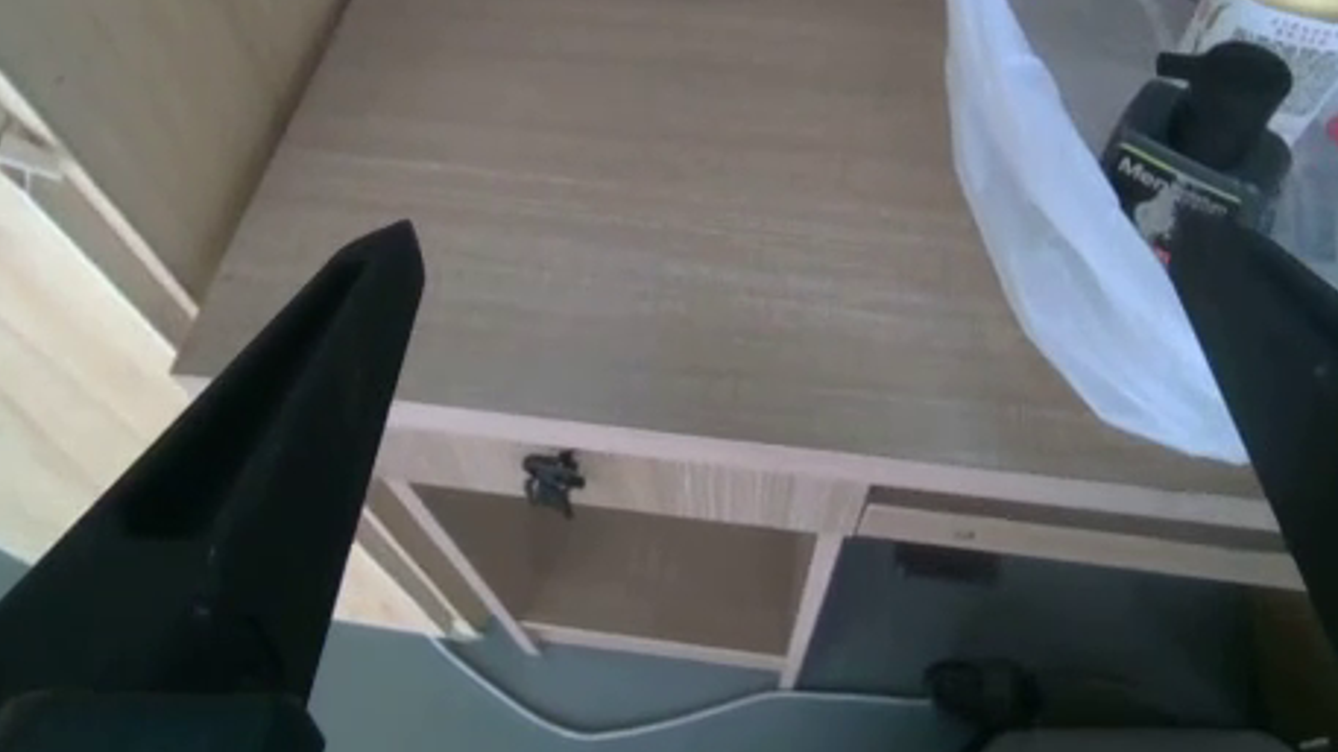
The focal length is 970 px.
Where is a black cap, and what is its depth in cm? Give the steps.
Pixel: (1239, 80)
Edge pixels: (1220, 45), (1235, 165)
Span in pixels = √((1235 − 1220)² + (165 − 45)²) = 121 px
Physical span ≈ 4.5 cm
Depth = focal length × physical span / span in pixels = 970 × 4.5 / 121 = 36.1 cm
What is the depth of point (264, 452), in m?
0.09
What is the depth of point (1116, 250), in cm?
35.2
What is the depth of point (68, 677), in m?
0.07
